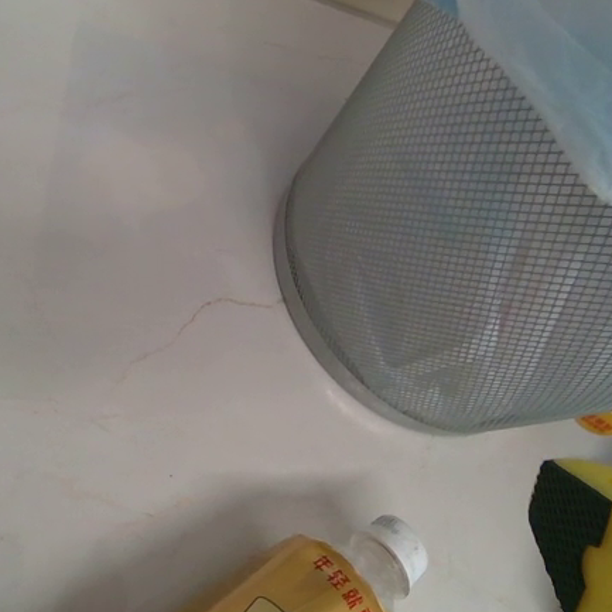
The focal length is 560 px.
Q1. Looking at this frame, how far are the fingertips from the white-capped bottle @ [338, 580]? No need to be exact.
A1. 15 centimetres

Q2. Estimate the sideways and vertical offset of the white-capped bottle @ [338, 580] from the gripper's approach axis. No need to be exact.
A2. right: 3 centimetres and down: 12 centimetres

